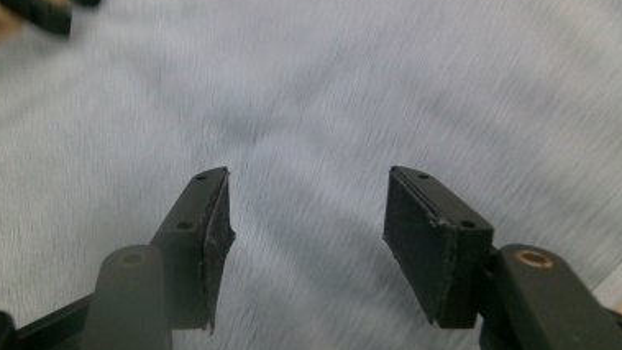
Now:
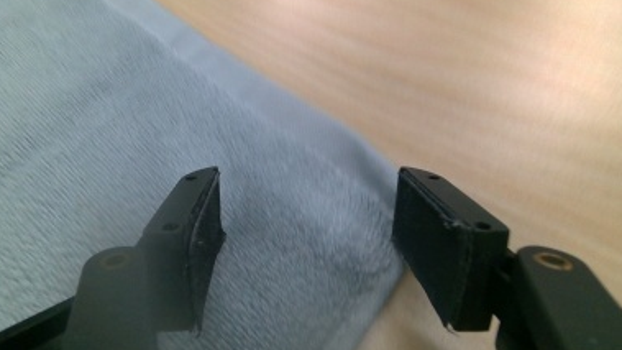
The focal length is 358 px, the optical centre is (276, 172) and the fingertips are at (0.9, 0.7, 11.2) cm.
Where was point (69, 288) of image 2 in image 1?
[505, 74]
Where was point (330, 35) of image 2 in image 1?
out of view
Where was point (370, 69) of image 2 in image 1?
out of view
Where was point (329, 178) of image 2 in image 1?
out of view
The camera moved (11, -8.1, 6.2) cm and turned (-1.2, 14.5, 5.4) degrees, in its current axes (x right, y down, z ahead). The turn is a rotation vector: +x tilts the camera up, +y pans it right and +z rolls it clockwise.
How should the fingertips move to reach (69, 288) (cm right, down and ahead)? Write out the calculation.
Match in image 1: (505, 74)
Lens distortion: small
With the camera's turn undone = (505, 74) rotated by (1.2, -14.5, -5.4) degrees = (385, 62)
Shift in x = 385 − 69 = 316 px
Pixels from centre = 385 − 276 = 109 px
Depth = (focal length × move right − pixels from centre × move ahead) / shift = (358 × 11 − 109 × 6.2) / 316 = (3938 − 675.8) / 316 = 3262.2 / 316 = 10.3 cm
Right of the camera = (x − centre x) × depth / focal length = (69 − 276) × 10.3 / 358 = -6.0 cm
Down from the camera = (y − centre y) × depth / focal length = (288 − 172) × 10.3 / 358 = 3.3 cm
From the fingertips = (right, down, depth) − fingertips = (-6.0, 3.3, 10.3) − (0.9, 0.7, 11.2) = (-6.9, 2.6, -0.9) cm
If I closed now, would that point be between the fingertips? no
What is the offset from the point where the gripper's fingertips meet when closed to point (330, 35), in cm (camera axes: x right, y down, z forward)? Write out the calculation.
Match in image 1: out of view, so can't triangulate
Depth by eye ≈ 15.8 cm
Right of the camera = (x − centre x) × depth / focal length = (330 − 276) × 15.8 / 358 = 2.4 cm
Down from the camera = (y − centre y) × depth / focal length = (35 − 172) × 15.8 / 358 = -6.0 cm
From the fingertips = (right, down, depth) − fingertips = (2.4, -6.0, 15.8) − (0.9, 0.7, 11.2) = (1.5, -6.7, 4.6) cm
If I closed now, would that point be between the fingertips? no
